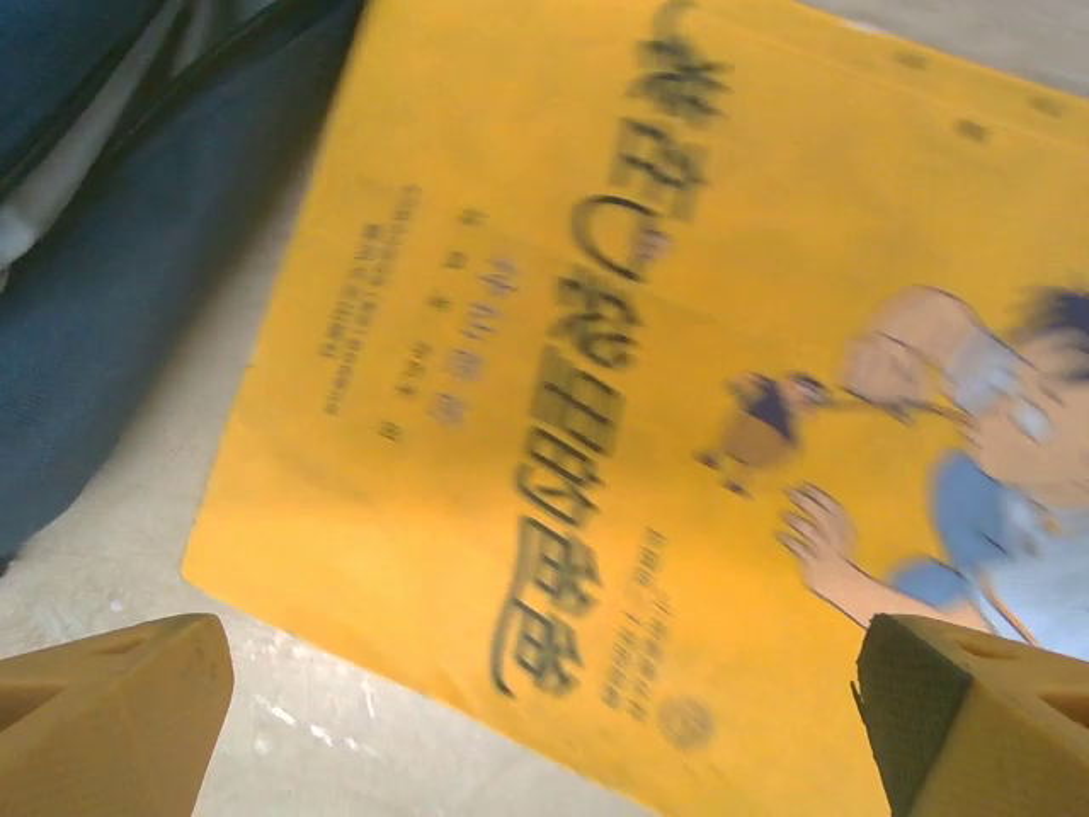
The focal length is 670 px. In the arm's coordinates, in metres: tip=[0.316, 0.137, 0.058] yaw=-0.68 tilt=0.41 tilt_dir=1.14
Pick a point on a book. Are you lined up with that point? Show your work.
Book: pixel (647, 426)
Going straight down, the gripper lands at: (565, 571)
Gap right in the picture ≈ 0.015 m
Gap up in the picture ≈ 0.028 m
Picture right, in the arm's axes = (cos(yaw), sin(yaw)) = (cos(-0.68), sin(-0.68)) = (0.778, -0.629)
Picture up, in the arm's axes = (-sin(yaw), cos(yaw)) = (0.629, 0.778)
Move = gap right · picture right + gap up · picture up = 0.015 · (0.778, -0.629) + 0.028 · (0.629, 0.778) = (0.029, 0.012) m
New position = tip + move = (0.316, 0.137) + (0.029, 0.012) = (0.345, 0.149) m
Length of the move = √(0.029² + 0.012²) = 0.031 m
Lined up (within 0.02 m)? 0.031 ≥ 0.02, so no
